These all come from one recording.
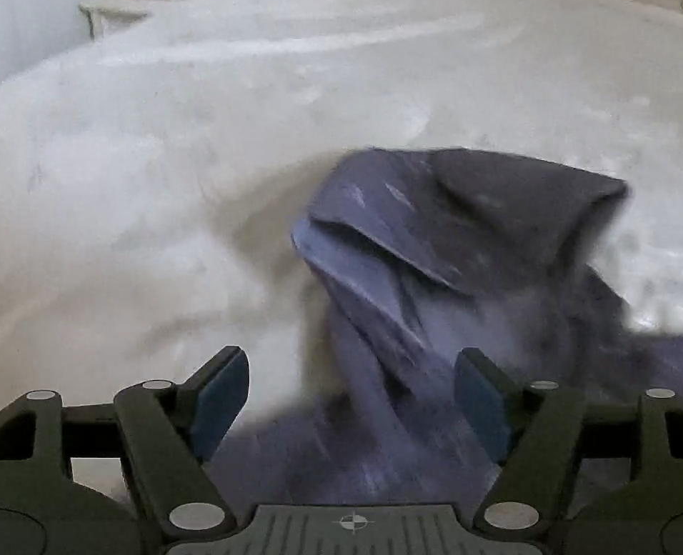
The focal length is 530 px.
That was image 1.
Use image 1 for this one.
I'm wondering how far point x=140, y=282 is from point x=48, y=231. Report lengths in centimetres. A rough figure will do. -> Roughly 9 centimeters in a straight line.
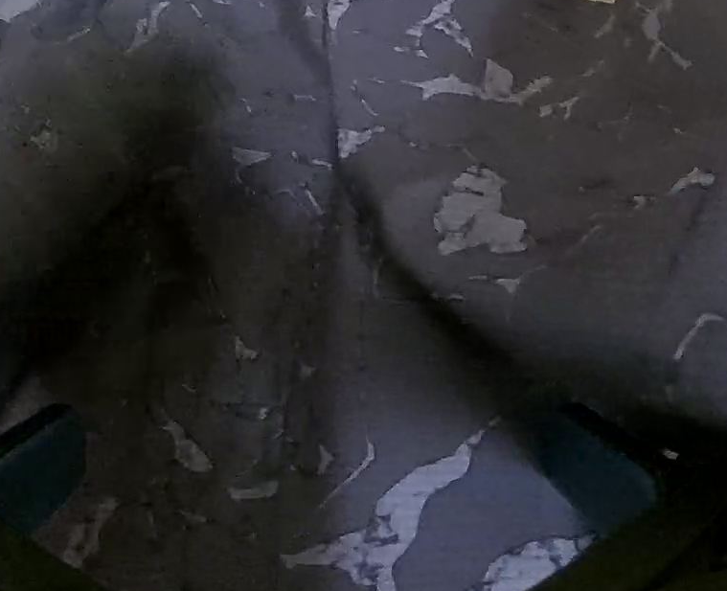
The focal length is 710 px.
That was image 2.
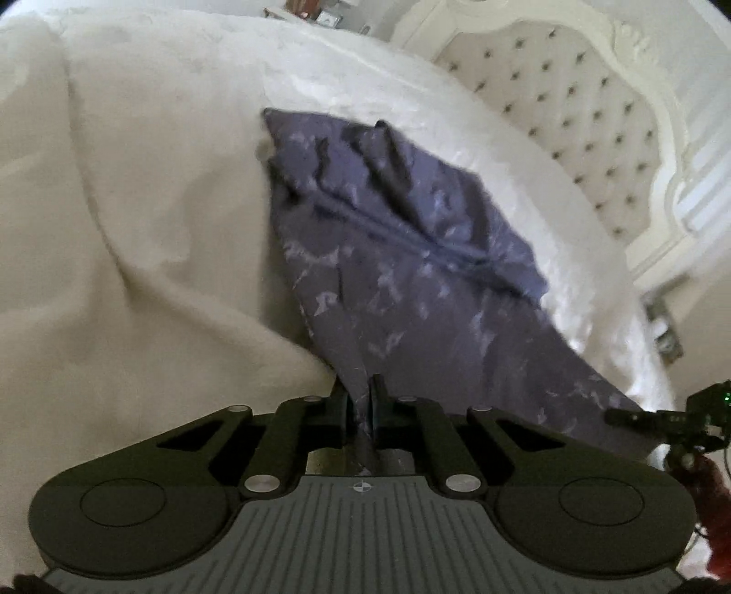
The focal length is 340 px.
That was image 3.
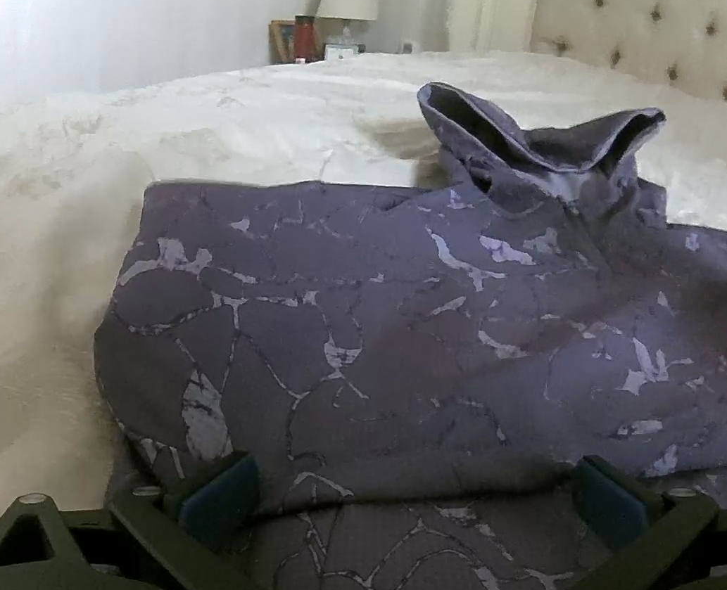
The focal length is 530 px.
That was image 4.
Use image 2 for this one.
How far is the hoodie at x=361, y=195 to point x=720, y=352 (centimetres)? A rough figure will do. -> I'd say 10 centimeters.
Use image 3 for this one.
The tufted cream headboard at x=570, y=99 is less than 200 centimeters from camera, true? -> Yep
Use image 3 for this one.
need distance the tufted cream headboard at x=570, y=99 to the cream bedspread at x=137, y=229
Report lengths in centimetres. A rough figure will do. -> Estimated: 158 centimeters.
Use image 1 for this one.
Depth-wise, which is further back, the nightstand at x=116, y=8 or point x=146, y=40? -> The nightstand at x=116, y=8 is deeper.
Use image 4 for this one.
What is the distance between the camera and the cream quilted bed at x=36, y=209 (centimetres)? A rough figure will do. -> That's 26 centimeters.
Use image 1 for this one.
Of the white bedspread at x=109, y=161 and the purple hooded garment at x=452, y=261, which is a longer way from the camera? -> The white bedspread is further.
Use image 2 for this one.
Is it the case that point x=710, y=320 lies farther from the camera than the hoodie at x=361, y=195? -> Nope
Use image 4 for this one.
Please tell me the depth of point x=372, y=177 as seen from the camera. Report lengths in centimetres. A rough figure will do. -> Somewhere near 36 centimeters.
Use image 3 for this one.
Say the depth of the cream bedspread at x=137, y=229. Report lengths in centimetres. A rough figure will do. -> Close to 19 centimeters.
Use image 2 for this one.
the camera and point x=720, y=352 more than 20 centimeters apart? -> Nope
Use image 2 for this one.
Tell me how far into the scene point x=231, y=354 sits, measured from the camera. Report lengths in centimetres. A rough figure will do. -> Around 17 centimeters.
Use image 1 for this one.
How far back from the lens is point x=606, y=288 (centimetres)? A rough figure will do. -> Point x=606, y=288 sits about 30 centimeters away.
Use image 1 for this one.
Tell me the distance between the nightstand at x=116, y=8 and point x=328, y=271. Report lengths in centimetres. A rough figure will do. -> My estimate is 123 centimeters.
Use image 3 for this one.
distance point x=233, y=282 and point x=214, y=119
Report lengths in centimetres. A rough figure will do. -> 22 centimeters
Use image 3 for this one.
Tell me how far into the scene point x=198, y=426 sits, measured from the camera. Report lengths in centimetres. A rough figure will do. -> The camera is 8 centimeters from point x=198, y=426.
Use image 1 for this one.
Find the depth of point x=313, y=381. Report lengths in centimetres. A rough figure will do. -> The depth is 27 centimeters.
